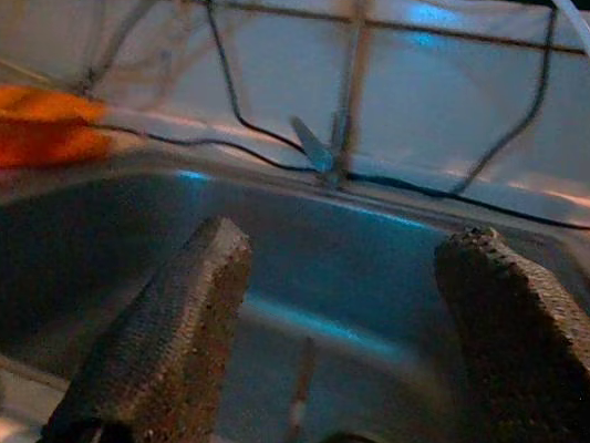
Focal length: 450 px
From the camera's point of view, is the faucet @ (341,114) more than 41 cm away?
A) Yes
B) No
A
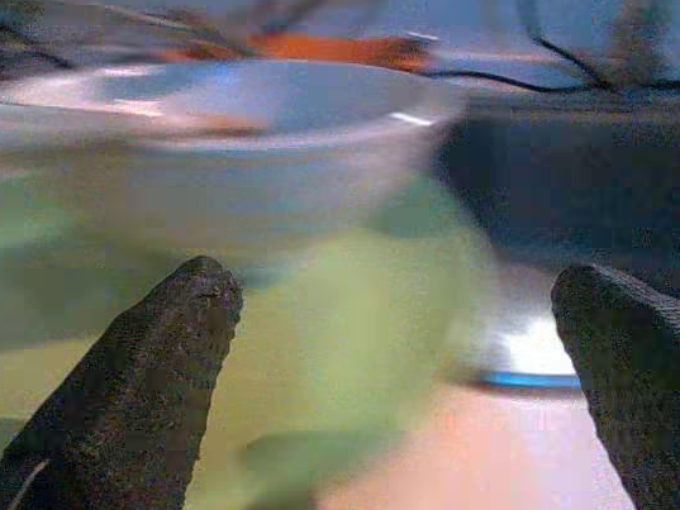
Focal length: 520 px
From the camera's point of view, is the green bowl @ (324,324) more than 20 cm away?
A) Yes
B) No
B
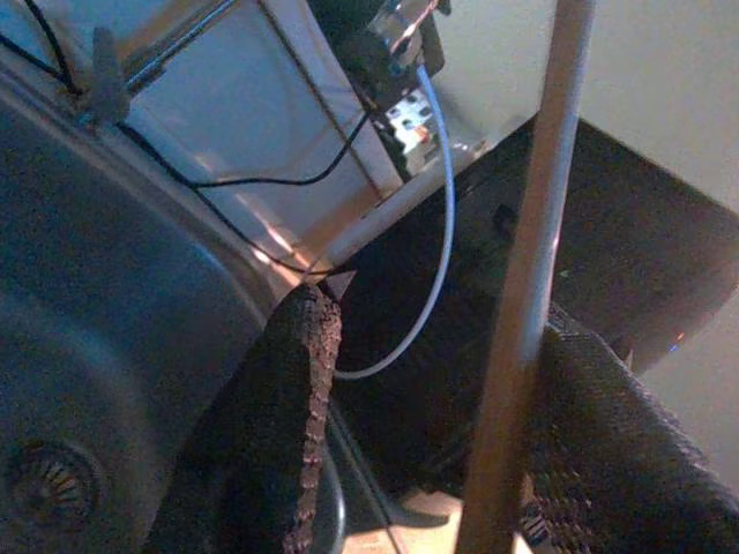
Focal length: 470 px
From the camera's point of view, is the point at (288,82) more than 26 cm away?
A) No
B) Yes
B
